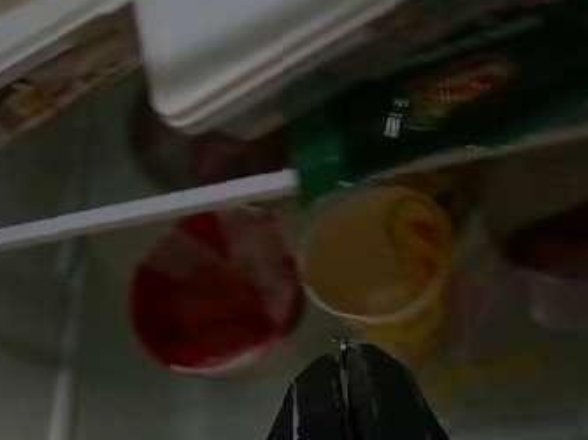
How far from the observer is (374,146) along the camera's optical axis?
28.5 cm

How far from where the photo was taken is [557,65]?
0.271m

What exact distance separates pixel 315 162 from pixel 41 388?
0.359 m

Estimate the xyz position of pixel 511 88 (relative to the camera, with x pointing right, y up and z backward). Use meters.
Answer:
(0.083, 0.050, -0.274)

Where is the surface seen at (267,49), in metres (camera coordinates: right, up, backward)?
(-0.010, 0.064, -0.271)

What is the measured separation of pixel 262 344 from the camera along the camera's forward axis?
0.475 m

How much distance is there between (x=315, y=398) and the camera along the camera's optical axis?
0.289 feet

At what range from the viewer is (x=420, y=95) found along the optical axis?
0.286 metres

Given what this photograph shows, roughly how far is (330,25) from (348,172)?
0.187 feet

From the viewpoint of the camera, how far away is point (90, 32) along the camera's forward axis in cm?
34.2

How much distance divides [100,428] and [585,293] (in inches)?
14.82

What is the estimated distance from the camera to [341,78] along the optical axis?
0.292 meters

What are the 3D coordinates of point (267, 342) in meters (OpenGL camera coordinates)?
(-0.018, -0.083, -0.475)

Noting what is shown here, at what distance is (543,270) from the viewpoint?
1.352 feet

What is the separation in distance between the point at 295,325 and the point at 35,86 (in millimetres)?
224

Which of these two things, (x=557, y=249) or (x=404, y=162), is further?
(x=557, y=249)

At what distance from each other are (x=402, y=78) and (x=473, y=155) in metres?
0.043

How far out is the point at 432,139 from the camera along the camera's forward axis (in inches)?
10.93

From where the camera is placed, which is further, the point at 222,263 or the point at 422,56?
the point at 222,263

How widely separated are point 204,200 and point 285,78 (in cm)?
7.1

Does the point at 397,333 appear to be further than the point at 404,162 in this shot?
Yes
